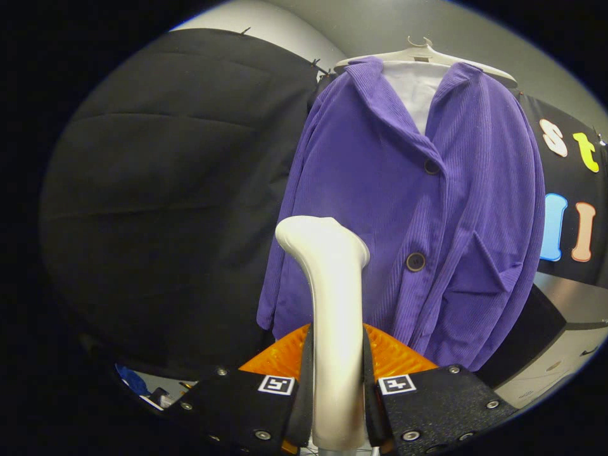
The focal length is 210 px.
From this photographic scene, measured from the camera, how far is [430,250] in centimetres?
17.9

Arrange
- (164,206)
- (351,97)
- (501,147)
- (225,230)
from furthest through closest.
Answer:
1. (225,230)
2. (164,206)
3. (351,97)
4. (501,147)

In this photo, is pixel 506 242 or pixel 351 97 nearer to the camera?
pixel 506 242

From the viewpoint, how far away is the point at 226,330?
825 mm

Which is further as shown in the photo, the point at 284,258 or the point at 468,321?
the point at 284,258

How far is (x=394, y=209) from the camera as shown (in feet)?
0.721

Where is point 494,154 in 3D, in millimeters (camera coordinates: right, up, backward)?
(212, 104, -147)

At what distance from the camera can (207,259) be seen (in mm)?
754

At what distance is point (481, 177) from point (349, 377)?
0.755ft

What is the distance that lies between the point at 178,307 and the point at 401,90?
101.4cm

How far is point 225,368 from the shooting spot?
0.221 ft

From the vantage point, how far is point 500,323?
144mm

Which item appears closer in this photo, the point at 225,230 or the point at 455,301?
the point at 455,301

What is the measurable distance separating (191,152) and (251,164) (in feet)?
0.891

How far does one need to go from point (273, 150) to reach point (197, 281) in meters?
0.711

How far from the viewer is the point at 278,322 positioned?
1.012 feet

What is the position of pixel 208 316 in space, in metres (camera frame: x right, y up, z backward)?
(-0.438, -0.433, -0.768)

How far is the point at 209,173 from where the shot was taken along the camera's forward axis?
0.703m

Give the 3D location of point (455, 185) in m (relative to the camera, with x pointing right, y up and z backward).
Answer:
(0.157, 0.055, -0.172)

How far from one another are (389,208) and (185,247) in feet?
2.374

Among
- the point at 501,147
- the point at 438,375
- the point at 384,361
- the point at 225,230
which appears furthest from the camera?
the point at 225,230

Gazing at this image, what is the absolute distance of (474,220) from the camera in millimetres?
148

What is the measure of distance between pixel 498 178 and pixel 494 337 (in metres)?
0.237
